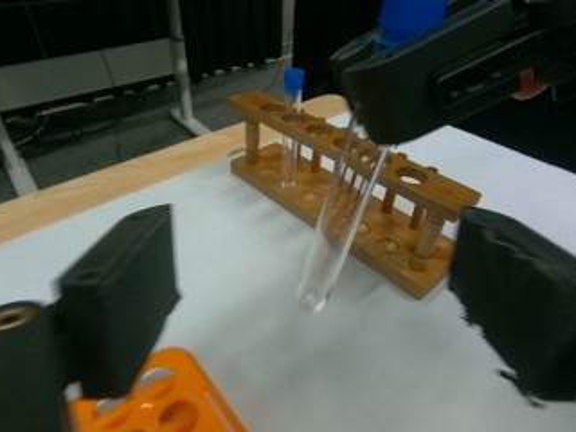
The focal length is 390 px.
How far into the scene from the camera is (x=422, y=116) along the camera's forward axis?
10.1 cm

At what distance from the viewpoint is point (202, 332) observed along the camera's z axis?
10.69 inches

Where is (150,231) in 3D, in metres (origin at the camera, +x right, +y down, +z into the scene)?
(-0.029, 0.003, 0.081)

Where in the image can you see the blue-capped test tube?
(332,229)

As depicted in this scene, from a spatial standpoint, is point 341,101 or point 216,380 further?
point 341,101

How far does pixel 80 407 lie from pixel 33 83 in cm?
161.7

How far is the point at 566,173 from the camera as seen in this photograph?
0.457 metres

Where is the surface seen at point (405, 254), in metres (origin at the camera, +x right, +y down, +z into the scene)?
(0.096, 0.032, 0.320)

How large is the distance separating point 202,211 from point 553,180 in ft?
1.274

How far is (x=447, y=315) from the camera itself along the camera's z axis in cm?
29.2

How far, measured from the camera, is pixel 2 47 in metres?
1.537

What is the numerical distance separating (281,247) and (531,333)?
0.904 ft

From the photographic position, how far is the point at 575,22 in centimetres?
8.1

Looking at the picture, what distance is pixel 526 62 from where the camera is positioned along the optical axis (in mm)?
93

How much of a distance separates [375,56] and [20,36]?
1.958 metres

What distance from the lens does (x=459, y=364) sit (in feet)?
0.856

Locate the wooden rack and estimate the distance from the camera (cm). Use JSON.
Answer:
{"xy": [438, 191], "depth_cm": 26.8}

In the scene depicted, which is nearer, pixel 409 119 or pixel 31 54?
pixel 409 119

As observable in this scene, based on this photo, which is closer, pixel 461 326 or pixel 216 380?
pixel 216 380
